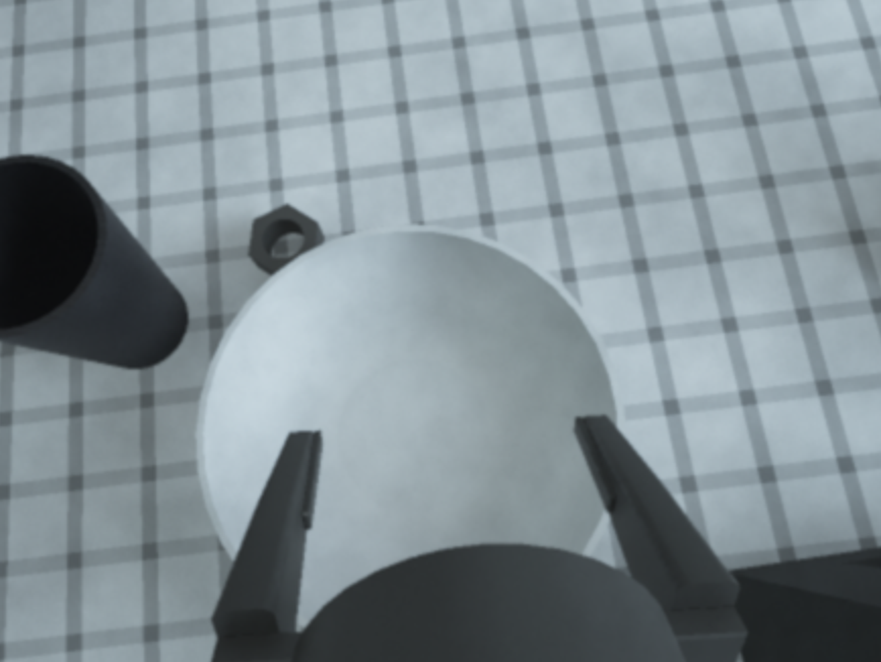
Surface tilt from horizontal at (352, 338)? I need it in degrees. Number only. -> 28
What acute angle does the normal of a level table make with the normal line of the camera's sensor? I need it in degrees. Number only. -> 16
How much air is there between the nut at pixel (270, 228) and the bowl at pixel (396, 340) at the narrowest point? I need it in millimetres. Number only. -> 18
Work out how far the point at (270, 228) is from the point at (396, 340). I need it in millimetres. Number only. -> 83
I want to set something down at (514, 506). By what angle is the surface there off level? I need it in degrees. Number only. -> 30
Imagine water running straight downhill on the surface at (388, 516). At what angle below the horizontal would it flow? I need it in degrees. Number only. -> 2
